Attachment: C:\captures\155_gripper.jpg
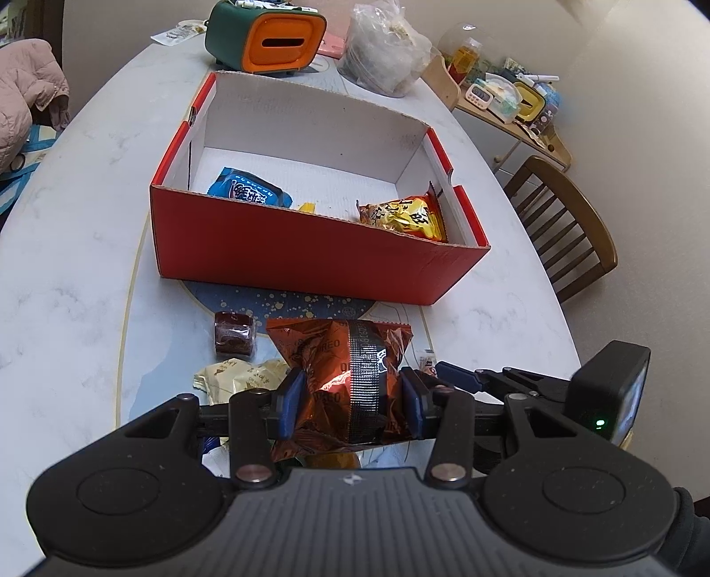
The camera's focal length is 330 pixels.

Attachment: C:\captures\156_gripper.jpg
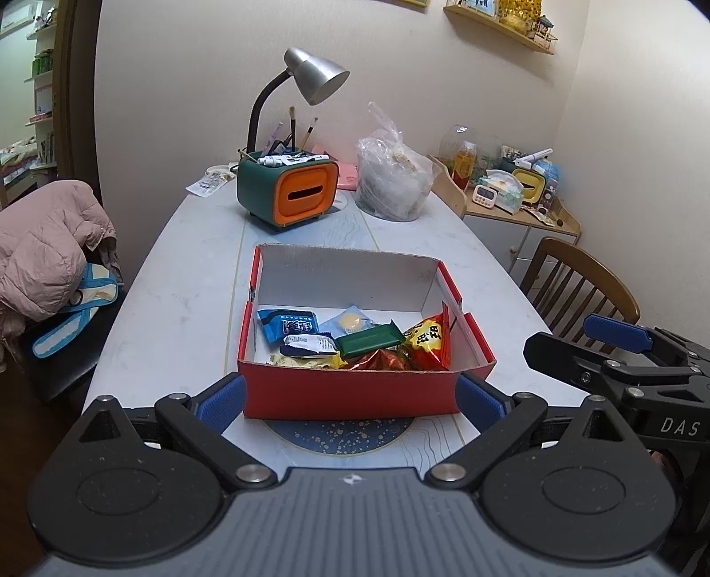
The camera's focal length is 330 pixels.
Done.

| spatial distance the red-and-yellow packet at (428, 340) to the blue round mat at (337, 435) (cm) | 16.2 |
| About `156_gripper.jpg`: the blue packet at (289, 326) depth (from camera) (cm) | 43.6 |
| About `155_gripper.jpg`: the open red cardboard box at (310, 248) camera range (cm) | 24.5 |
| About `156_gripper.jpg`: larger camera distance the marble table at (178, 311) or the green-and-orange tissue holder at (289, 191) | green-and-orange tissue holder |
